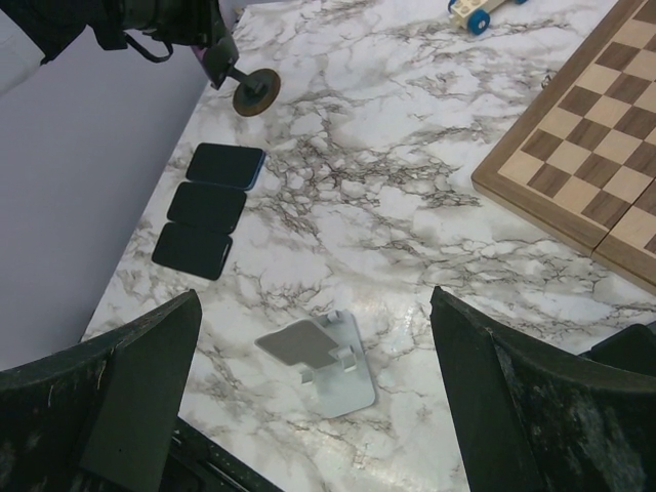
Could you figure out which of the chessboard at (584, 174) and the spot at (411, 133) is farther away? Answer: The spot at (411, 133)
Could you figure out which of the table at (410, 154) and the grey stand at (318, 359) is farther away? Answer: The table
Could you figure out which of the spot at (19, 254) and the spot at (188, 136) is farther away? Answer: The spot at (188, 136)
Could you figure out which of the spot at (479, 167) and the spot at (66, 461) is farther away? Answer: The spot at (479, 167)
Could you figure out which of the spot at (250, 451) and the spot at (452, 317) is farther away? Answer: The spot at (250, 451)
